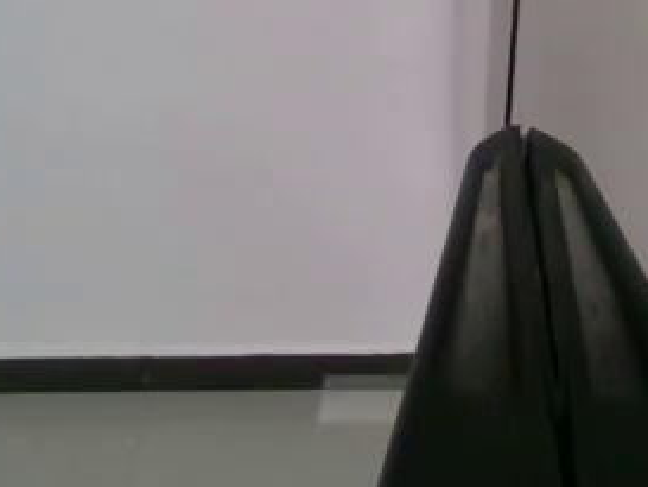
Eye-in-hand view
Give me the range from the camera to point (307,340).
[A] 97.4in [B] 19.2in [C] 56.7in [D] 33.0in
D
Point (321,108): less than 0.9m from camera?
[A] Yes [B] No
A
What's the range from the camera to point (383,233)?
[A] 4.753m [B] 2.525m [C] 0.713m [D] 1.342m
C
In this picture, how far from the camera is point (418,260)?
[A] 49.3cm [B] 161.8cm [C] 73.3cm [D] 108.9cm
C
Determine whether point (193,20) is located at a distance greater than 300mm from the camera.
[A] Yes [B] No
A
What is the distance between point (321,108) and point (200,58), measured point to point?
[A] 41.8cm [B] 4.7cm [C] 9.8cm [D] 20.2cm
C
